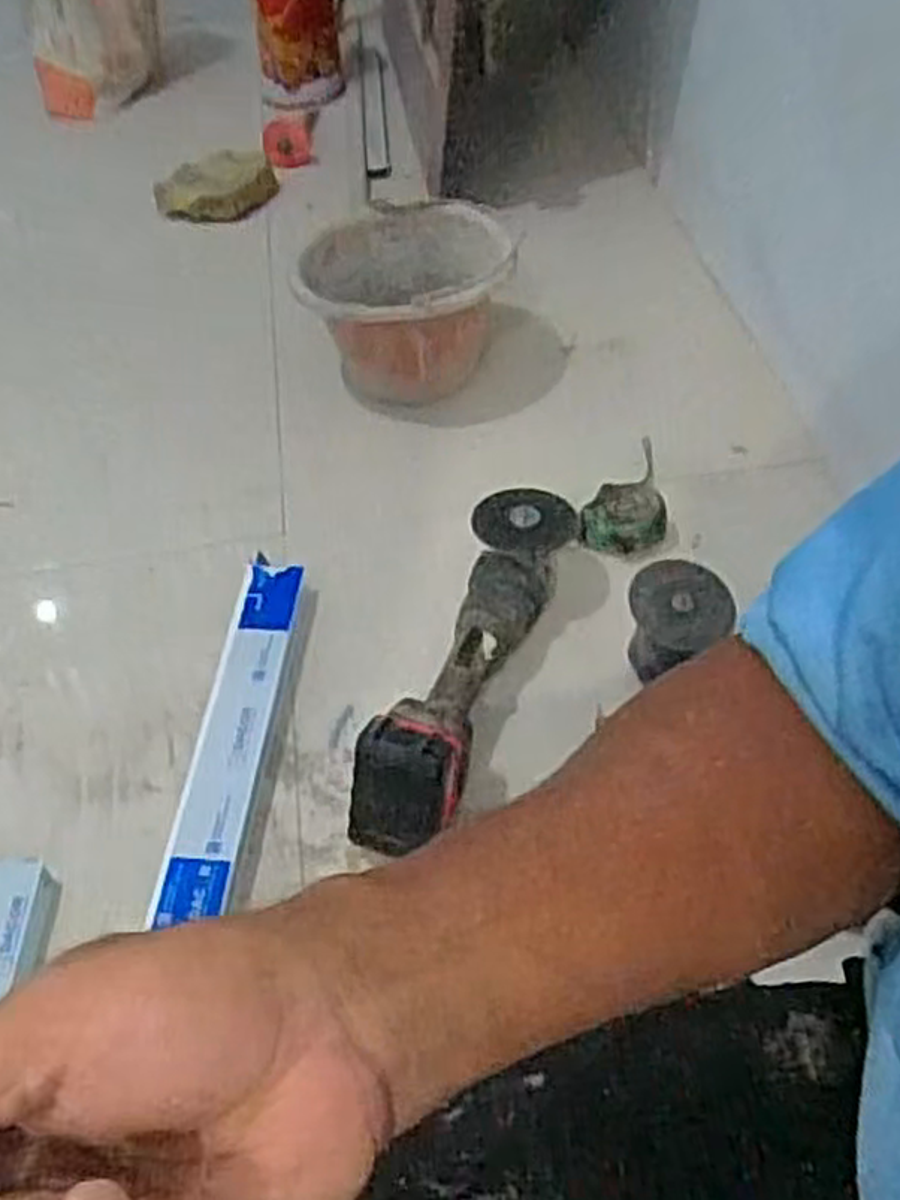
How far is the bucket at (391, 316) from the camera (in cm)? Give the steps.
Endpoints: (294, 272), (513, 272)
True size ~ 26.6 cm
Size in the image = 513 - 294 = 219 px
Focal length ~ 1070 px
Distance = focal length * true size / size in the image = 1070 * 26.6 / 219 = 130.0 cm
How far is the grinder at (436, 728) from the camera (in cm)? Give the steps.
Endpoints: (535, 489), (374, 853)
True size ~ 36.1 cm
Size in the image = sqrt((535 - 374)**2 + (853 - 489)**2) = 398 px
Distance = focal length * true size / size in the image = 1070 * 36.1 / 398 = 97.1 cm
